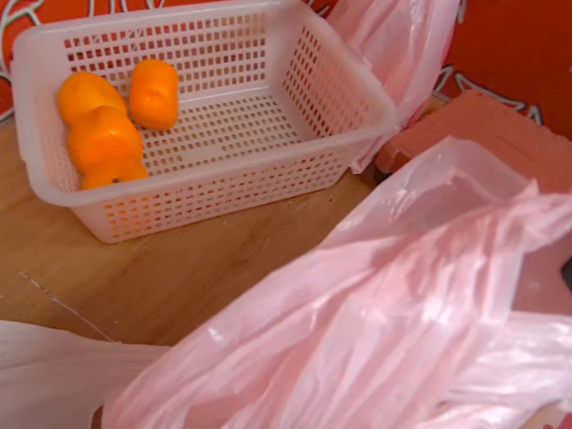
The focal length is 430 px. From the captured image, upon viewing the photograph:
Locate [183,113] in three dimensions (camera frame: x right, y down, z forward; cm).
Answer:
(-13.5, -12.1, 56.7)

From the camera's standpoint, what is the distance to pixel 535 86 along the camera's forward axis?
682mm

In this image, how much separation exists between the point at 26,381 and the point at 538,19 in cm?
71.9

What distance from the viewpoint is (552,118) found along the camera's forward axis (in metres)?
0.689

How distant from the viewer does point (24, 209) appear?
0.437 metres

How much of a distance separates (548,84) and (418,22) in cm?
30.5

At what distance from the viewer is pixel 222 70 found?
23.13 inches

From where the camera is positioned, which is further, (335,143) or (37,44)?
(37,44)

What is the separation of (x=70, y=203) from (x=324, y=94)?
0.328m

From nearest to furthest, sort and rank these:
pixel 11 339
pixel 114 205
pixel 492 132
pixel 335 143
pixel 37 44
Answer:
pixel 11 339, pixel 114 205, pixel 335 143, pixel 37 44, pixel 492 132

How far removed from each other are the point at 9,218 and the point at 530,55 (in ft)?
2.294

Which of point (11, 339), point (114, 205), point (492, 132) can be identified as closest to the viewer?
point (11, 339)

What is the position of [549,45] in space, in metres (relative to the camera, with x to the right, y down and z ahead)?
(0.350, -0.209, 0.647)

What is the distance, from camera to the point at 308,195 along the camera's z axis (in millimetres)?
510

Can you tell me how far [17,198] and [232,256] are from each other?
24.1 cm

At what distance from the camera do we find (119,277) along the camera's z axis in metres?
0.402

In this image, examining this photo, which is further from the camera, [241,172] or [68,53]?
[68,53]

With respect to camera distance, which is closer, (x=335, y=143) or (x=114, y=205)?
(x=114, y=205)

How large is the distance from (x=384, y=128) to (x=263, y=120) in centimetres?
19.5

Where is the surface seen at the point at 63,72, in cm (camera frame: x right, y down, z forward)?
(-25.7, -15.1, 49.1)

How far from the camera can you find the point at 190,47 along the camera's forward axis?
1.807 feet

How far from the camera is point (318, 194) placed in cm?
51.3

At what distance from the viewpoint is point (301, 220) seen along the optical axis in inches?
19.05
